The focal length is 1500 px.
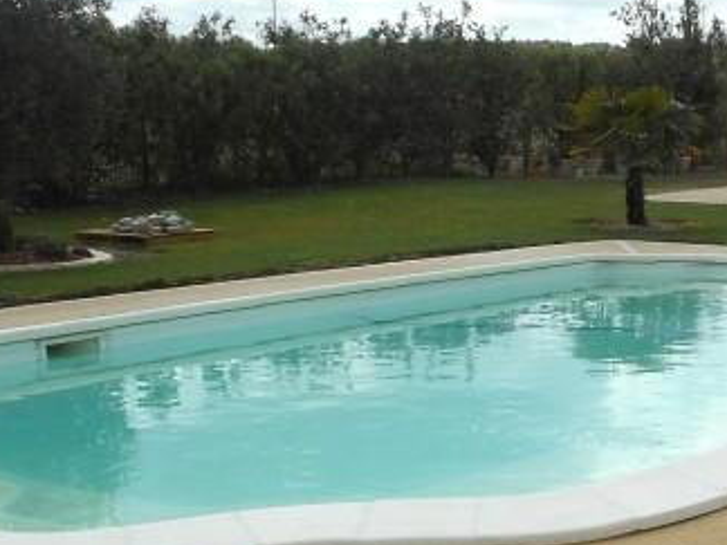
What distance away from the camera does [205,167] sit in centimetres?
2737

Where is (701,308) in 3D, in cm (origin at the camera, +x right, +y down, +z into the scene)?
(349, 38, 1526)

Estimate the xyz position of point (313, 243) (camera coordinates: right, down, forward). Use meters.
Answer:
(-0.62, -0.37, 19.34)

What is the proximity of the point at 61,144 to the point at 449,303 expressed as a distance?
478 centimetres

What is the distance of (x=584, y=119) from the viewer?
2060 cm

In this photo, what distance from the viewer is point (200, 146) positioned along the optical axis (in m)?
27.1

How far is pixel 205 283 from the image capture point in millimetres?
15707

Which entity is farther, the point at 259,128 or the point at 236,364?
the point at 259,128

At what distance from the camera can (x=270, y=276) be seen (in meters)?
16.1

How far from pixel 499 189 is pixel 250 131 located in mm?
4628

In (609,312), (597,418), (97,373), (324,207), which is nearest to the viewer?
(597,418)

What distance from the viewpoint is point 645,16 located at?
3254cm

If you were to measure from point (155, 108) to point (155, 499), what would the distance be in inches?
703

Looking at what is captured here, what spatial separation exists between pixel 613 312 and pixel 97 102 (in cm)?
628

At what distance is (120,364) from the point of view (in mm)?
12986

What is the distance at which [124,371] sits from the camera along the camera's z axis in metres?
12.8

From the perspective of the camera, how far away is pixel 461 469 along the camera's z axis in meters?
9.47

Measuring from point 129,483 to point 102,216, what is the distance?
14498mm

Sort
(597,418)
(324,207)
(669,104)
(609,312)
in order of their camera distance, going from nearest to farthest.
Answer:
1. (597,418)
2. (609,312)
3. (669,104)
4. (324,207)

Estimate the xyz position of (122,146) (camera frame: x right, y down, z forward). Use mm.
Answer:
(-3967, -2108, 26033)

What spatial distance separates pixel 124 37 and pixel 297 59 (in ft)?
11.1

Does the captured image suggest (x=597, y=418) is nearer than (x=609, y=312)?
Yes

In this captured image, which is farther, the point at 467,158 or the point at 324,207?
the point at 467,158
